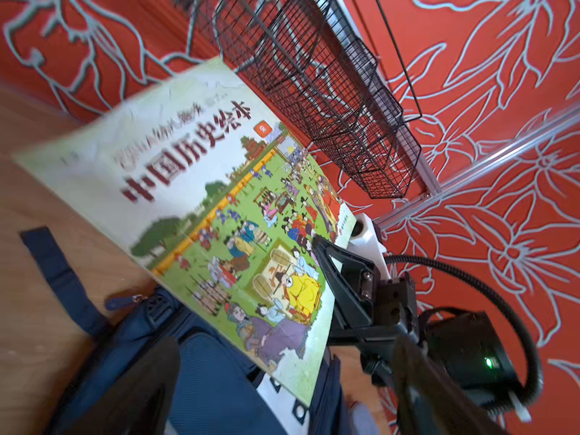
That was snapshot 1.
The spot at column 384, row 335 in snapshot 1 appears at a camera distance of 212 millimetres.
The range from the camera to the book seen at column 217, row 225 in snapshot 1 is 169 millimetres.
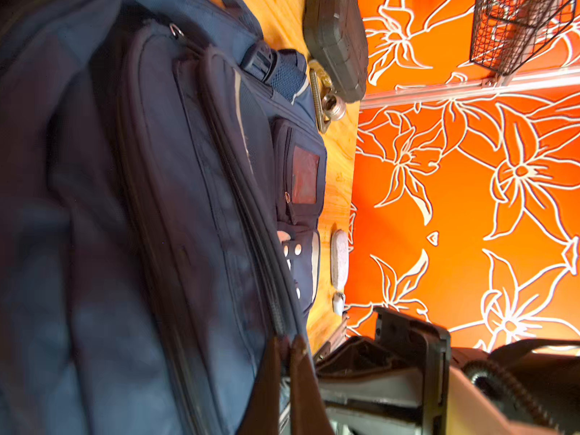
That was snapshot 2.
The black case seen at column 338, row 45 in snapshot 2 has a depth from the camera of 432 millimetres.
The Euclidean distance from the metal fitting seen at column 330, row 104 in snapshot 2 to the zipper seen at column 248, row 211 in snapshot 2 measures 480 millimetres.
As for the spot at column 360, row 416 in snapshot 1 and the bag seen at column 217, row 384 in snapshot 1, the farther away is the spot at column 360, row 416 in snapshot 1.
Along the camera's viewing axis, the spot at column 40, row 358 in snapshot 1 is 236 millimetres out.
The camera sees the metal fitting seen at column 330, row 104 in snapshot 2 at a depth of 535 millimetres.
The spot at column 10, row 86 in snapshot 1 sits 330 millimetres from the camera.
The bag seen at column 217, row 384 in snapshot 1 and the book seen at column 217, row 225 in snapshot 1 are 243 millimetres apart.
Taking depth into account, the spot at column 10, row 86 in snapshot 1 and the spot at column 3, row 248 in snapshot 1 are 240 millimetres apart.
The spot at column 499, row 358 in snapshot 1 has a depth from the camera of 216 millimetres.
